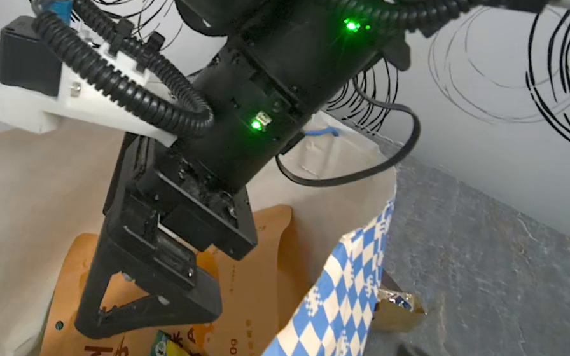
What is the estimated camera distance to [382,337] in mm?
533

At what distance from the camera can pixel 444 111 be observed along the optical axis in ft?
2.65

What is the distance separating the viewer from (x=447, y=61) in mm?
769

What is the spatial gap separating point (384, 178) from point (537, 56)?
1.690 feet

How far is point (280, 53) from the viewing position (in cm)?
19.2

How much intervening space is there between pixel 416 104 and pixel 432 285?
337mm

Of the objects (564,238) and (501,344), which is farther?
(564,238)

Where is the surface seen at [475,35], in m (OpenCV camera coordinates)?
(0.289, -0.214, 0.731)

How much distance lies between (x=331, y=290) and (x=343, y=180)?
12.4cm

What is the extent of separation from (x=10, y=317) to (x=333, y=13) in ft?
1.22

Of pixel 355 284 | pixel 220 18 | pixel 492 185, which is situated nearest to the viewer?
pixel 220 18

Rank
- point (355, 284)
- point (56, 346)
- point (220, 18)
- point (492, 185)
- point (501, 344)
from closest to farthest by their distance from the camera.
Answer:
1. point (220, 18)
2. point (355, 284)
3. point (56, 346)
4. point (501, 344)
5. point (492, 185)

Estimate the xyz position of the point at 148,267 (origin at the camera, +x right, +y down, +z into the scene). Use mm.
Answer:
(-62, 38, 189)

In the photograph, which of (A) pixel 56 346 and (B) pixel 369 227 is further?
(A) pixel 56 346

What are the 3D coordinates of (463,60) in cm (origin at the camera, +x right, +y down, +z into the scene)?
(27.9, -18.4, 75.5)

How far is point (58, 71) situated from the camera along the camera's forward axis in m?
0.17

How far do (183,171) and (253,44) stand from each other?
0.06m

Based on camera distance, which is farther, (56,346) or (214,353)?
(56,346)

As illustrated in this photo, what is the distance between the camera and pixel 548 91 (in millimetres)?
718

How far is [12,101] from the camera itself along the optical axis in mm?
179

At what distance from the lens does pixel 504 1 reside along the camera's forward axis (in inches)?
7.42

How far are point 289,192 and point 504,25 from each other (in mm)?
506

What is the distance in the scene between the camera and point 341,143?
1.117ft
